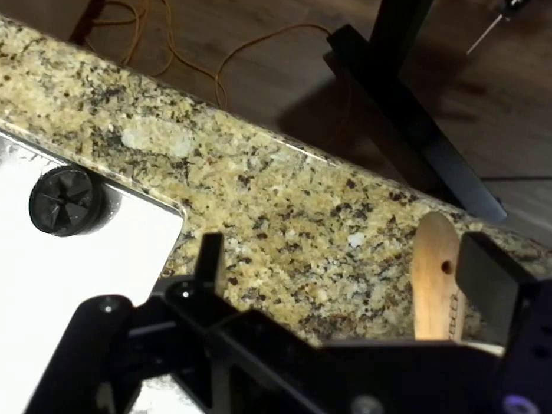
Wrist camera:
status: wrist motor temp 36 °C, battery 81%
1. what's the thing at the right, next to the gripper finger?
a wooden utensil handle
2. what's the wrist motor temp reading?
The wrist motor is at 36 °C.
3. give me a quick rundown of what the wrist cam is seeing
A black gripper is over a speckled granite counter beside a sink, with a wooden utensil near its right finger and a dark floor beyond the counter edge.
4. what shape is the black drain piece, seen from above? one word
Round
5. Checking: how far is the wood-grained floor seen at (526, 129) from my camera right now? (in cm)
Approximately 120.5cm.
